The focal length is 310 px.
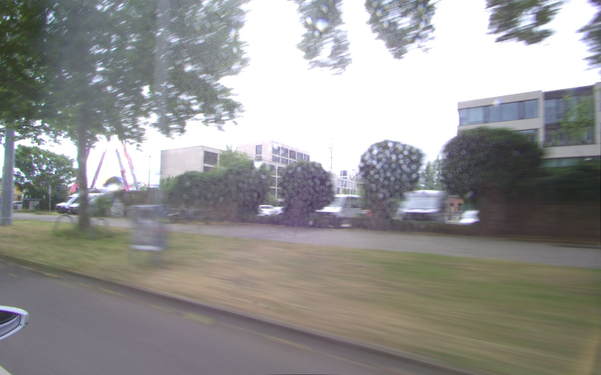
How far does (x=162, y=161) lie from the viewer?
255 inches

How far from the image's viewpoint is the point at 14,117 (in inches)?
540

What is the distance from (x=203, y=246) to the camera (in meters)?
9.22

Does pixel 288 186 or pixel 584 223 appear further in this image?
pixel 288 186

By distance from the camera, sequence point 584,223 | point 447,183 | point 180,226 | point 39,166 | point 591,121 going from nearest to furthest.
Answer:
1. point 584,223
2. point 447,183
3. point 180,226
4. point 591,121
5. point 39,166

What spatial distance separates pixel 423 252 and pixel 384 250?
1069mm

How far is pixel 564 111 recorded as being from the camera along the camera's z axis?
125 feet

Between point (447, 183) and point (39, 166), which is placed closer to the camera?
point (447, 183)

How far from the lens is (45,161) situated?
43.0 metres

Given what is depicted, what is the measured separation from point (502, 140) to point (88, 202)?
1648 cm

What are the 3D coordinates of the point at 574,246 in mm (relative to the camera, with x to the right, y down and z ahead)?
(9113, 1699, 10245)

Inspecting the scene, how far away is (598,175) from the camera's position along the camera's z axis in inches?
438

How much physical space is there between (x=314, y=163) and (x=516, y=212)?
977cm

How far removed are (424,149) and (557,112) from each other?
36.5 meters

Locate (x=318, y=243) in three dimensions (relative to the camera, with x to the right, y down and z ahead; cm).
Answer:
(58, 159, 1003)

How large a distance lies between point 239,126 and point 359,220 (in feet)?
25.0

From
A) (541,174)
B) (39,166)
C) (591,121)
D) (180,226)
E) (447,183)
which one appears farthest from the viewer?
(39,166)

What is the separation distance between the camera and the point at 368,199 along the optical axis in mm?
15633

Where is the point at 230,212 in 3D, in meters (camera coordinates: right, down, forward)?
(-4.62, 1.23, 20.13)

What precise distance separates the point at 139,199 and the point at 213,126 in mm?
14056

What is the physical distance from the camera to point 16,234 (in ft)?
38.3

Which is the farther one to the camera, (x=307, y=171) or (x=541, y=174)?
(x=307, y=171)

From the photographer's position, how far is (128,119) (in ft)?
54.3
